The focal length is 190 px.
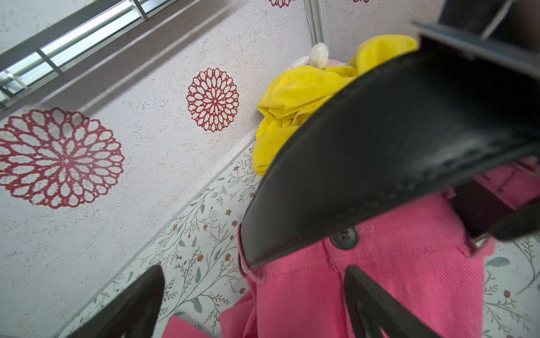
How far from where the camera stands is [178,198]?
0.587m

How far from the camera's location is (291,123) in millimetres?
488

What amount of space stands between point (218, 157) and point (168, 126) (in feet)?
0.573

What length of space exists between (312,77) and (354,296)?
1.558 feet

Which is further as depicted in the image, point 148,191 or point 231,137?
point 231,137

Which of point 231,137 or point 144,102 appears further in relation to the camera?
point 231,137

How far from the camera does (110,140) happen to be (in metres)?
0.438

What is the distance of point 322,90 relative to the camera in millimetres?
420

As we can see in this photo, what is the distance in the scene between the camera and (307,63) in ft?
1.869

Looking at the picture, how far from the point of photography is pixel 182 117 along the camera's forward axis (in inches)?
20.14

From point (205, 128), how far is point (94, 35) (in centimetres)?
28.6

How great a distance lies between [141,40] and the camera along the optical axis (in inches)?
15.78

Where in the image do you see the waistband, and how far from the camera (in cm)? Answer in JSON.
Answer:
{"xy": [394, 254], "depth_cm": 13.3}

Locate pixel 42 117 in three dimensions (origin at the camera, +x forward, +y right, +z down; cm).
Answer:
(36.2, -41.1, -9.0)

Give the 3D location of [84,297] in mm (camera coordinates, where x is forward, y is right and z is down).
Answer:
(514, -469, 334)

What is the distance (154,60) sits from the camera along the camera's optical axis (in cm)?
43.2

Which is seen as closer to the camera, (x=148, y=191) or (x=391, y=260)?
(x=391, y=260)

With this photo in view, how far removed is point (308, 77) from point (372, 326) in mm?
485

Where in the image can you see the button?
(345, 237)
